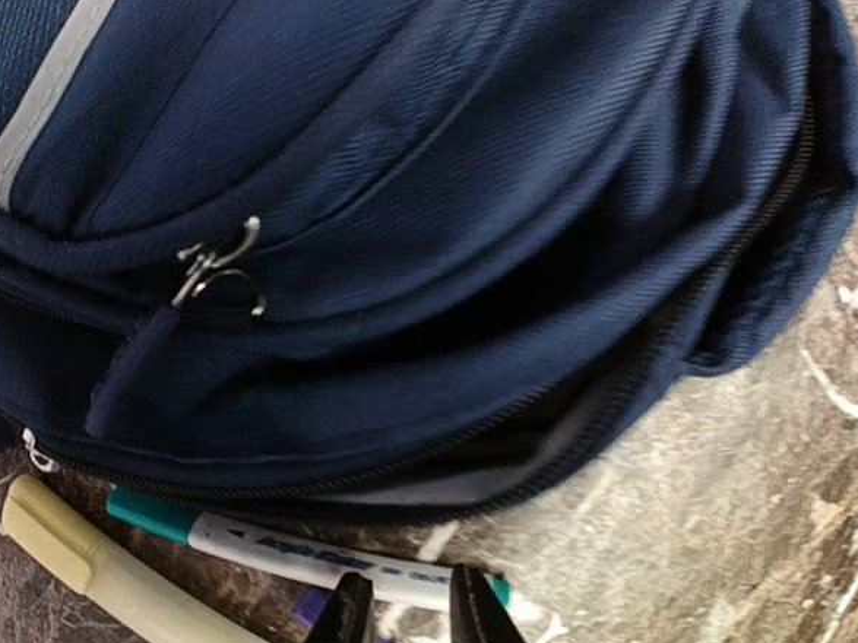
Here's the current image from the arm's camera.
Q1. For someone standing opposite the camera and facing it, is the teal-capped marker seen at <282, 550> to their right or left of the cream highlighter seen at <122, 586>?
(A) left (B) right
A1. A

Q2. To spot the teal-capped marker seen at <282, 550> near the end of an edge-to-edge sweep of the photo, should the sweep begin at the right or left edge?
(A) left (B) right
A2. B

